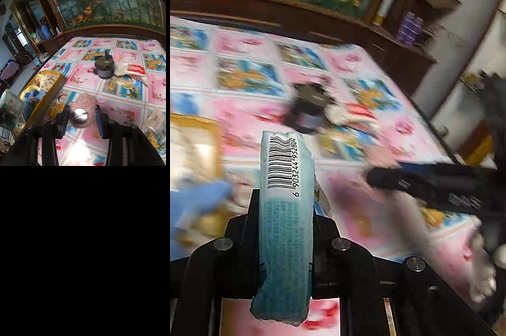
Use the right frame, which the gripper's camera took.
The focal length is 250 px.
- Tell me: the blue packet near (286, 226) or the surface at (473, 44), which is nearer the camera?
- the blue packet near (286, 226)
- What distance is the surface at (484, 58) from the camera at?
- ~1.159 m
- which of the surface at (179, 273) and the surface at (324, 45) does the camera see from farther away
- the surface at (324, 45)
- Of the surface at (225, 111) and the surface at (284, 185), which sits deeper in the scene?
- the surface at (225, 111)
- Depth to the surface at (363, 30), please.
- ~1.366 m
